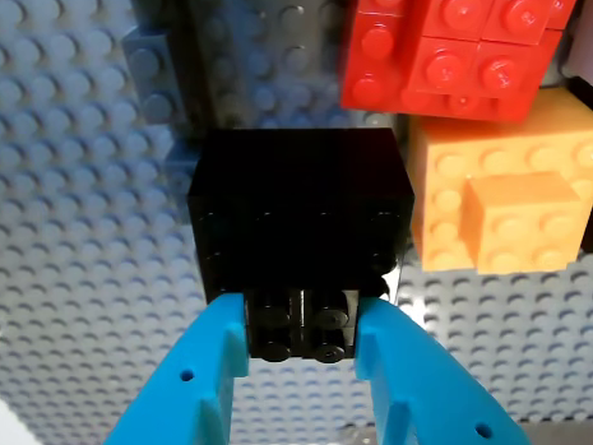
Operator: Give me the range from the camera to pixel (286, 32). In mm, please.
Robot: Roughly 88 mm.
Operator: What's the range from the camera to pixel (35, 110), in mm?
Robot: Close to 99 mm.
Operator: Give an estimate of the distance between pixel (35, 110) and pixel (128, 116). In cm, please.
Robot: Around 2.2 cm, point to point.
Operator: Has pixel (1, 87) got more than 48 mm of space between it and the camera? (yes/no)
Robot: Yes.
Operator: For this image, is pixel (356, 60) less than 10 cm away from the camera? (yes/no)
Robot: Yes.
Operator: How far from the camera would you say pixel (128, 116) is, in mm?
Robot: I'd say 100 mm.
